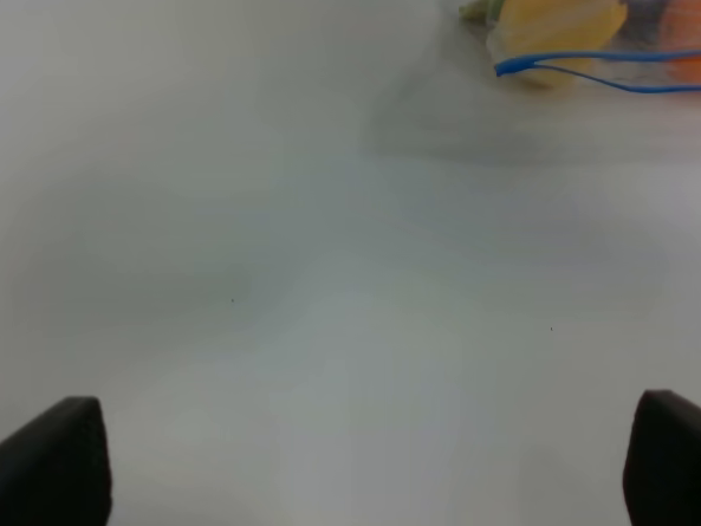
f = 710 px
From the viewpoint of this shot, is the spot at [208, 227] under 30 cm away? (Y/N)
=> N
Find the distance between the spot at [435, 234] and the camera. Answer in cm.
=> around 46.3 cm
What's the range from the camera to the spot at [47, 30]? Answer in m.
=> around 0.569 m
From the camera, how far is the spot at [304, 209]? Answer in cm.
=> around 47.0 cm
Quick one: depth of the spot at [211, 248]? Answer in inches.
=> around 17.7 in
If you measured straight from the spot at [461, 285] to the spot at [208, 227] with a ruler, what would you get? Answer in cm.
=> around 16.4 cm
